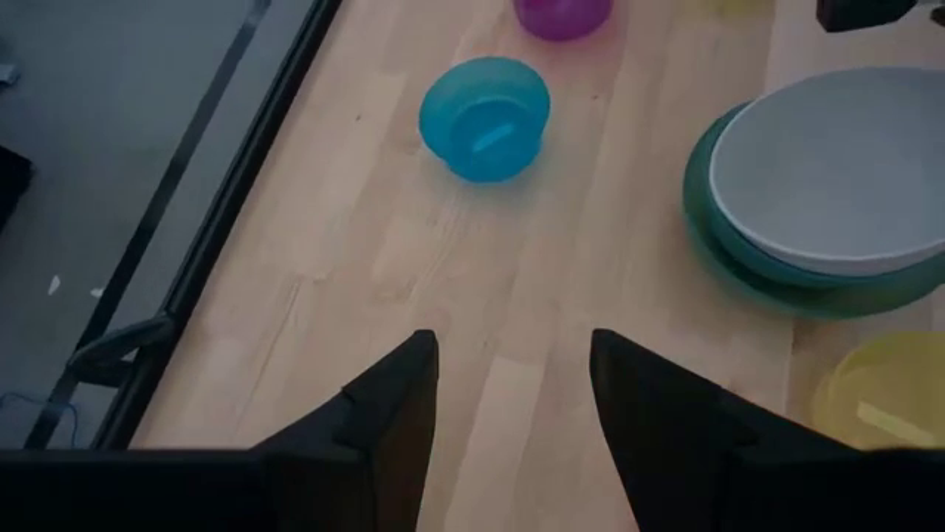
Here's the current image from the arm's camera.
How much distance separates the camera from the white bowl at pixel <829, 164>?
Answer: I'd estimate 0.318 metres.
How far forward, along the gripper's axis, is the blue bowl at pixel <488, 101> from the tips of the jaws?
Answer: 0.411 metres in the pointing direction.
For the TCP to reach the yellow bowl at pixel <880, 396>, what translation is needed in the TCP frame?
Answer: 0.275 metres to the right, 0.142 metres down and 0.188 metres forward from the fingertips.
Would you say the white bowl at pixel <829, 164> is left or right of the gripper?
Answer: Looks like right.
quick one: wrist camera frame, up or down for the fingers to point at the blue bowl at pixel <488, 101>
Answer: Up, in the camera frame.
